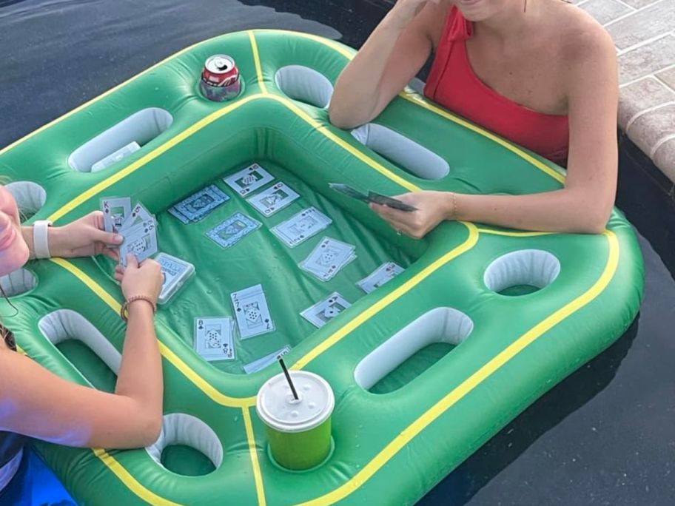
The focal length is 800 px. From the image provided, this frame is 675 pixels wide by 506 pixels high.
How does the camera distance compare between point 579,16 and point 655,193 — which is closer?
point 579,16

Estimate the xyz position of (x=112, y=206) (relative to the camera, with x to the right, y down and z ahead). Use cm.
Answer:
(-69, -14, 245)

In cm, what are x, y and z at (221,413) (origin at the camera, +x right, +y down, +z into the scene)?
(-31, 42, 210)

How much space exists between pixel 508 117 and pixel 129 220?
130cm

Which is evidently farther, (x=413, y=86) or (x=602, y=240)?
(x=413, y=86)

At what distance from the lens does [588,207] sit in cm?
240

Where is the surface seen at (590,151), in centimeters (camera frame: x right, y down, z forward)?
(76, -30, 237)

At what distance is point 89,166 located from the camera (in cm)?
292

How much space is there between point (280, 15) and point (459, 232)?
217cm

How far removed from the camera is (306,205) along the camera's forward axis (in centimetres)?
287

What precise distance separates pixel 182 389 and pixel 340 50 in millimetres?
1596

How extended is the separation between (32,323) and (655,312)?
6.58 feet

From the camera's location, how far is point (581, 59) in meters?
2.37

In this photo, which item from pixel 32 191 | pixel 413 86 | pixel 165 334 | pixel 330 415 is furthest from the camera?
pixel 413 86

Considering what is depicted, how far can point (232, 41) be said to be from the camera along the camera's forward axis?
3.16 meters

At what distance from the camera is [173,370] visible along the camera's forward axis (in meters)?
2.18

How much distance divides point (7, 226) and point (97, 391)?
0.41 m

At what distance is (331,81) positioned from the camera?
3.08 metres

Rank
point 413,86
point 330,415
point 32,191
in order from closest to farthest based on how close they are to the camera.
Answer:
1. point 330,415
2. point 32,191
3. point 413,86

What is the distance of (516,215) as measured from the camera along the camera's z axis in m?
2.47

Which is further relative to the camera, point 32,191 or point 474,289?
point 32,191

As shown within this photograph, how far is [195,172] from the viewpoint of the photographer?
9.33 ft

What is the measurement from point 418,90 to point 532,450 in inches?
74.0
